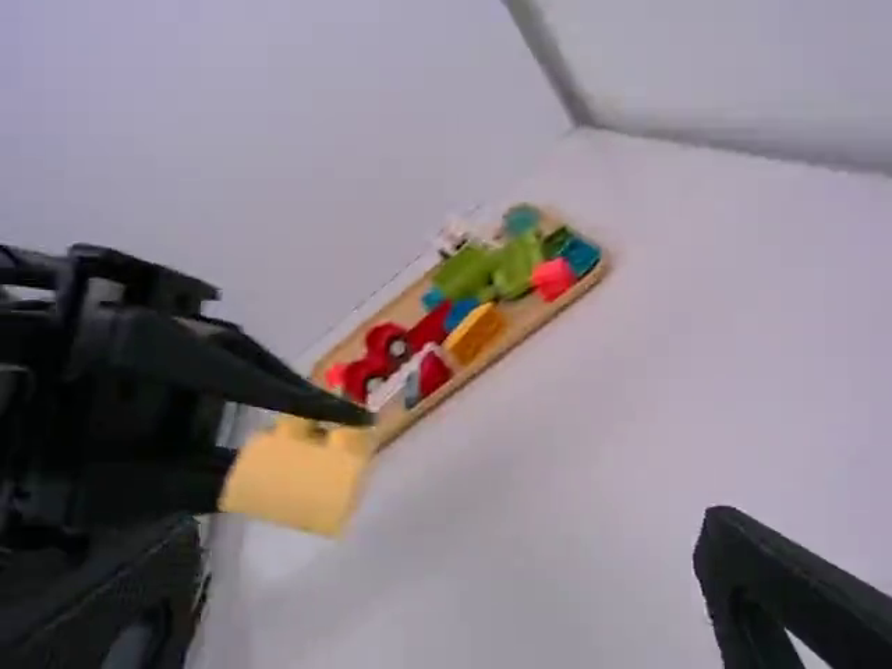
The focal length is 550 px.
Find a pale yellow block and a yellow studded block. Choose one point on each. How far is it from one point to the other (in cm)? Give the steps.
Pale yellow block: at (296, 474), depth ≈ 14.5 cm
Yellow studded block: at (475, 333), depth ≈ 52.7 cm
Offset in the image plane ≈ 8.0 cm
Depth offset = 52.7 − 14.5 = 38.2 cm
Total distance = √(offset in the image plane² + depth offset²) = √(8.0² + 38.2²) = 39.0 cm
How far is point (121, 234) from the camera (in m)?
0.751
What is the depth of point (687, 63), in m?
0.537
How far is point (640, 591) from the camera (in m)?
0.283
